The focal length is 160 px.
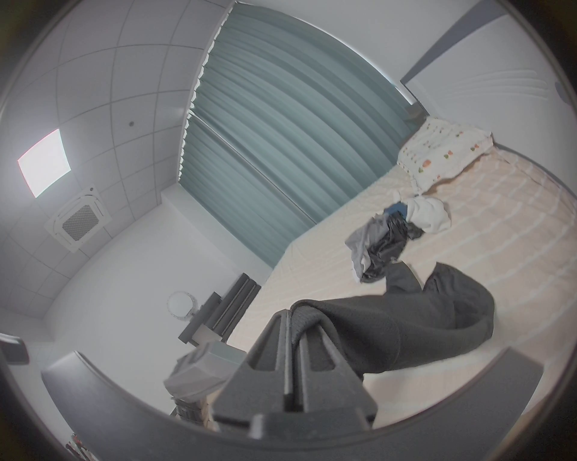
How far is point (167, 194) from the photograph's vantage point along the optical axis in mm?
2704

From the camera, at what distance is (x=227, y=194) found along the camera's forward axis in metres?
2.523

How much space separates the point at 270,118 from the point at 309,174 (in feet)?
2.562

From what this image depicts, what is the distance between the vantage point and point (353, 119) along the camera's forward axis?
1.226 m

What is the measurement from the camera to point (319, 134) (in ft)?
4.735

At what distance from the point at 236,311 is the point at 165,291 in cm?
139.1

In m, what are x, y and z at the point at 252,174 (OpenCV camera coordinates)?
(-0.490, -0.784, 2.075)

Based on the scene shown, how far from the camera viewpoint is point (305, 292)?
870 millimetres

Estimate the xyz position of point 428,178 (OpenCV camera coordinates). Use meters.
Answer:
(0.615, -0.228, 0.518)

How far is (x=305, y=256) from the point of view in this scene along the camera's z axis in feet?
4.288

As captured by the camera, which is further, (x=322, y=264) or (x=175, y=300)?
(x=175, y=300)

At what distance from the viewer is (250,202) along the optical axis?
241.7 cm

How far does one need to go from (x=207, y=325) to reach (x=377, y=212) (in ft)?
9.364

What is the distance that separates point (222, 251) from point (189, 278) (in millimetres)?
845

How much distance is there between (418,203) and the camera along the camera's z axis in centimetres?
44.8

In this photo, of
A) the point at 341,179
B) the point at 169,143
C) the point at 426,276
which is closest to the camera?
the point at 426,276

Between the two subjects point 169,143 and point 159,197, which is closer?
point 169,143

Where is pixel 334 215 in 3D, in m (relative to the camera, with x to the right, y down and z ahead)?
(0.452, -0.147, 1.482)

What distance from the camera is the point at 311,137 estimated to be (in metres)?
1.494

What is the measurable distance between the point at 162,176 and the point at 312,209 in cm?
284.0

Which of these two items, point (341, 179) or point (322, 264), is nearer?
point (322, 264)

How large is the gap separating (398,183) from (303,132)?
1132 millimetres

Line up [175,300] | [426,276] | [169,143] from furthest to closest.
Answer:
[175,300] → [169,143] → [426,276]
